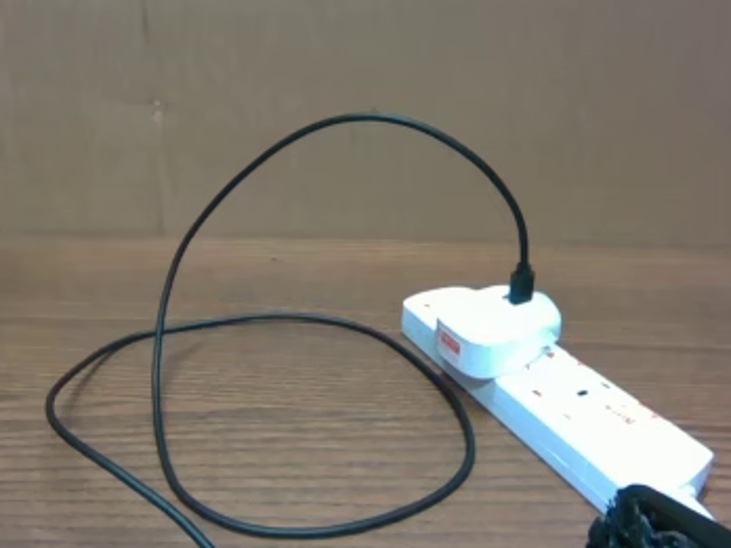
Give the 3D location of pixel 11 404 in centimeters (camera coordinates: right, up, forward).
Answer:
(-21.7, -8.0, 39.5)

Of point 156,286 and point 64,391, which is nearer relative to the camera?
point 64,391

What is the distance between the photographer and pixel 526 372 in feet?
1.33

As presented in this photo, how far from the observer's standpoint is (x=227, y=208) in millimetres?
624

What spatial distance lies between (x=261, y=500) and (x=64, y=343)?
0.686ft

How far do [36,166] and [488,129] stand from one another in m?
0.41

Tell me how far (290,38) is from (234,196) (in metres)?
0.15

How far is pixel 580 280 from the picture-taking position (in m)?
0.58

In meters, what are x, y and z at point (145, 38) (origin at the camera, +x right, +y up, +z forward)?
(-0.187, 0.201, 0.559)

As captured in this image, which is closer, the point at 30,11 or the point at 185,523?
the point at 185,523

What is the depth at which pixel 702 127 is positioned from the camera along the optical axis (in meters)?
0.60

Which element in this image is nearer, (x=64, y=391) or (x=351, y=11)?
(x=64, y=391)

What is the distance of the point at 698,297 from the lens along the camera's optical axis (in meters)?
0.56

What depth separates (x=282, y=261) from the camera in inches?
23.10

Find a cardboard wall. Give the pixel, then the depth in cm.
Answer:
[456, 19], 56.0 cm

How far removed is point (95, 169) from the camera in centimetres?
60.5

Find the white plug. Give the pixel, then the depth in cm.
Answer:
[486, 330], 39.7 cm

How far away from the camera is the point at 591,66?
578 millimetres

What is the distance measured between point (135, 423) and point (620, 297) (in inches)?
14.82
